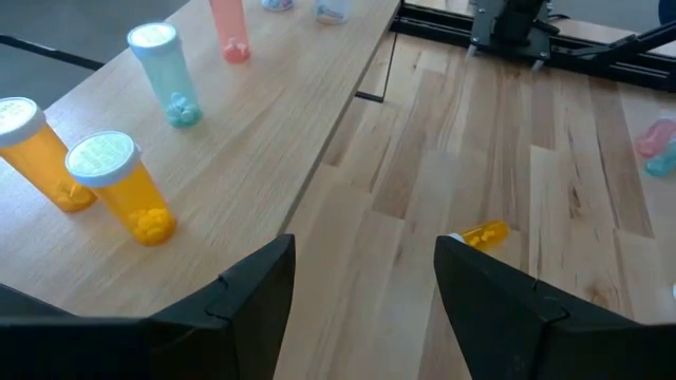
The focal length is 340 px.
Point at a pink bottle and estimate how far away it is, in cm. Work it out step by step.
Position in the image: (236, 54)
Edge pixels: (217, 32), (245, 28)
Apparent size = sqrt((245 - 217)^2 + (32 - 28)^2) = 28 px
Physical size: about 2.3 cm
Depth = focal length * physical size / apparent size = 340 * 2.3 / 28 = 27.9 cm
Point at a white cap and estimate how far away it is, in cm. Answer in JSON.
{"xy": [104, 157], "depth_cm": 14.2}
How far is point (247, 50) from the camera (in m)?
0.290
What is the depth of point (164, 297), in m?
0.168
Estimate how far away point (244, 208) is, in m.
0.202
